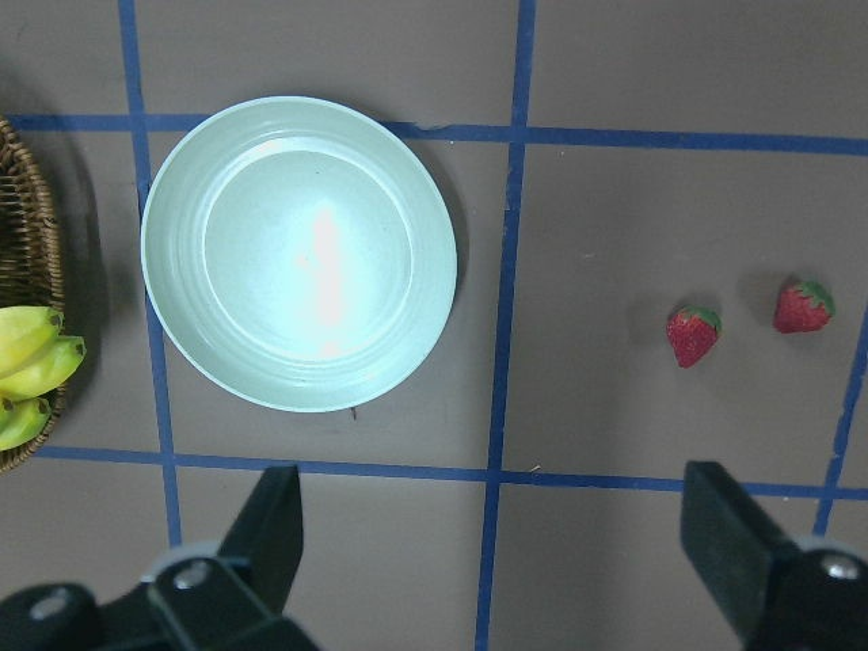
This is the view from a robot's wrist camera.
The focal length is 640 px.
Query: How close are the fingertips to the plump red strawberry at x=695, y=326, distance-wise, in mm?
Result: About 278 mm
